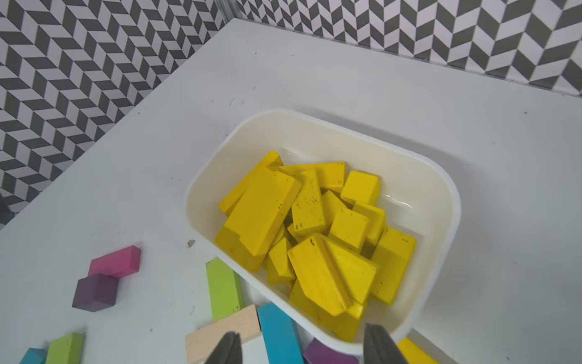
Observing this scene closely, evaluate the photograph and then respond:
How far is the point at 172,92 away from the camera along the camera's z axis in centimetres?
52.6

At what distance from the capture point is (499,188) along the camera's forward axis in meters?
0.29

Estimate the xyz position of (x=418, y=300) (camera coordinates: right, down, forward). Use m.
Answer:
(0.086, 0.075, 0.195)

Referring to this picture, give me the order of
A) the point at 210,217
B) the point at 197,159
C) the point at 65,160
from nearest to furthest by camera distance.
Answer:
the point at 210,217 → the point at 197,159 → the point at 65,160

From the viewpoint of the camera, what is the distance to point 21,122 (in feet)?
1.55

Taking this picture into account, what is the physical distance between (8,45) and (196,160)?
0.35 meters

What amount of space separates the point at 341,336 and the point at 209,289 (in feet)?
0.47

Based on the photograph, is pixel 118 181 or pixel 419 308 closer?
pixel 419 308

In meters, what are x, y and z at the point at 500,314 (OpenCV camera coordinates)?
(0.169, 0.100, 0.234)

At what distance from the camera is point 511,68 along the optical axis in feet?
1.14

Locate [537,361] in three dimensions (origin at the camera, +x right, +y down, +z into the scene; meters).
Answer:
(0.183, 0.124, 0.214)

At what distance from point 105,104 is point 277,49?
36.2 centimetres

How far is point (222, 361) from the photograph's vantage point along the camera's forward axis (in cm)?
7.5

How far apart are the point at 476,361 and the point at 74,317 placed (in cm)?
41.8

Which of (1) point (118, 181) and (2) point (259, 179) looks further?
(1) point (118, 181)

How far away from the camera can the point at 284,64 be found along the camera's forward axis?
0.48 metres

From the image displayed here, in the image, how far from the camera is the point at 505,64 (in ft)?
1.14

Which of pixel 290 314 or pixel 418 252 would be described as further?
pixel 418 252

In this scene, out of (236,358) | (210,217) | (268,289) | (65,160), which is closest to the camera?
(236,358)

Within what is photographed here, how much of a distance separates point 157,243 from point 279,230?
0.570ft

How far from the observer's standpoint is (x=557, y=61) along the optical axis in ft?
1.03

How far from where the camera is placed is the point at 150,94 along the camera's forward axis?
0.55 m

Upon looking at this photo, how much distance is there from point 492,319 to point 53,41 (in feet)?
2.26
